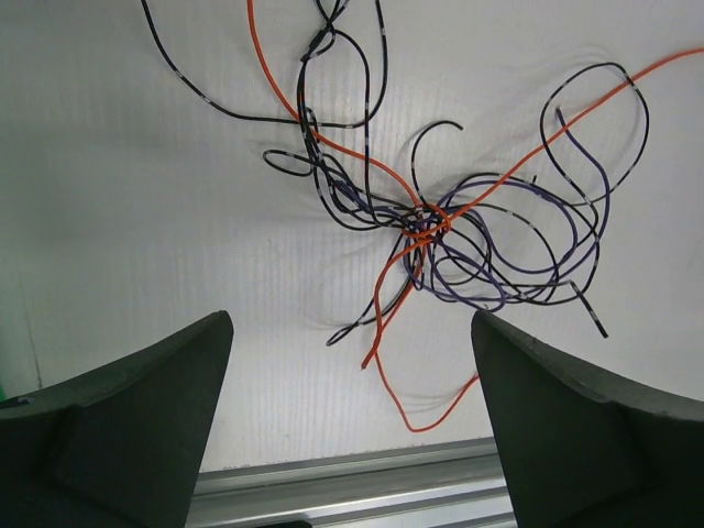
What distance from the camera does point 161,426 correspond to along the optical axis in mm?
97

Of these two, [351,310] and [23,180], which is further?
[351,310]

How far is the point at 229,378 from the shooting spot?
225 millimetres

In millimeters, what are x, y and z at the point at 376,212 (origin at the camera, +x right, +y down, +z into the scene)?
(11, -28, 208)

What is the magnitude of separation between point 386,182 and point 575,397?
145 millimetres

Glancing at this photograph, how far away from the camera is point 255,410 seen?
0.24 metres

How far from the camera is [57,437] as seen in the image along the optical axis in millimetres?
64

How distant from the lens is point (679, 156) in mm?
248

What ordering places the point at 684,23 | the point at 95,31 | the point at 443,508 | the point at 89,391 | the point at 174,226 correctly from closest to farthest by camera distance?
the point at 89,391, the point at 95,31, the point at 174,226, the point at 684,23, the point at 443,508

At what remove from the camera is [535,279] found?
0.25m

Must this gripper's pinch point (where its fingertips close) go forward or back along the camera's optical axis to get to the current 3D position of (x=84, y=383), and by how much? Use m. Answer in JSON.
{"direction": "back", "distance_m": 0.065}

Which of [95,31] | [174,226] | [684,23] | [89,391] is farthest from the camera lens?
[684,23]

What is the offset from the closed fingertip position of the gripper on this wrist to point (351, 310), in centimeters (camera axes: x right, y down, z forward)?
(0.0, 0.4, 7.9)

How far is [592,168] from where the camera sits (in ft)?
0.77

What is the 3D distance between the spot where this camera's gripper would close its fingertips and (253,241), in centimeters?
7.5

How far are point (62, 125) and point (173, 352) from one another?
0.12 m

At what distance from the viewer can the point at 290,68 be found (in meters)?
0.18

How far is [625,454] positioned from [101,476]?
0.285 ft

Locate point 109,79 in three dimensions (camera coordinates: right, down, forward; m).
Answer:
(-0.093, -0.072, 0.161)

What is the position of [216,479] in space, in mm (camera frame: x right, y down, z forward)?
(-81, 121, 249)

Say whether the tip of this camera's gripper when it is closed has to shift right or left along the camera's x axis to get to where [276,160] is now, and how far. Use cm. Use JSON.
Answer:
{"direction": "left", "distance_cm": 3.2}

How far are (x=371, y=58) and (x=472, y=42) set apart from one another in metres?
0.05

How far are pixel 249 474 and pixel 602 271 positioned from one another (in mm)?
248

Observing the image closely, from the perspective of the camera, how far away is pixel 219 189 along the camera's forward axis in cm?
18.7

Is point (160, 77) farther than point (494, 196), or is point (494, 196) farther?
point (494, 196)

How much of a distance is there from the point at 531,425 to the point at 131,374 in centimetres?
9.0
